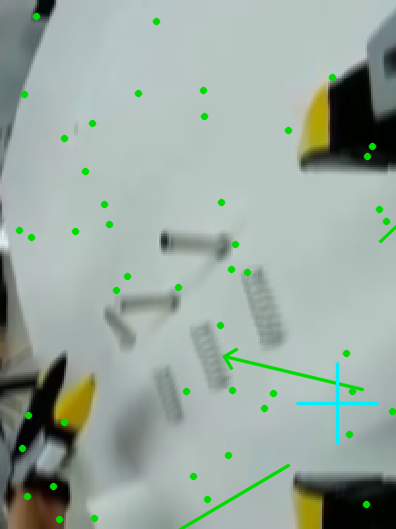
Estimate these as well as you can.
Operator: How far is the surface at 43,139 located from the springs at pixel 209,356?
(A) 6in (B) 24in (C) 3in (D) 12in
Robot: B
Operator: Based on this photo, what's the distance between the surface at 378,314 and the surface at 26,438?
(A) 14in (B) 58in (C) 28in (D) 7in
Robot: A
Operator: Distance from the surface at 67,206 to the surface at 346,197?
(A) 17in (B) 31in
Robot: A
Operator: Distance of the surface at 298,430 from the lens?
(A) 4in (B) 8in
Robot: B
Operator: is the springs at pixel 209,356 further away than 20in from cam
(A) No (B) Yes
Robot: A
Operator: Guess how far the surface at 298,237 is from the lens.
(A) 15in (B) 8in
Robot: B
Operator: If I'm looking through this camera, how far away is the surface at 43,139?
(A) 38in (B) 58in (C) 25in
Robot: C
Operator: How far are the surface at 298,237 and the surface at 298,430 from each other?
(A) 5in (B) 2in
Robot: A
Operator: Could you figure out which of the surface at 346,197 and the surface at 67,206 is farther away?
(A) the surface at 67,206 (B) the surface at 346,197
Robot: A
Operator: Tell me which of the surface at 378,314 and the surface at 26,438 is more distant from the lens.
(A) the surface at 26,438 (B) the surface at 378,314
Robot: A
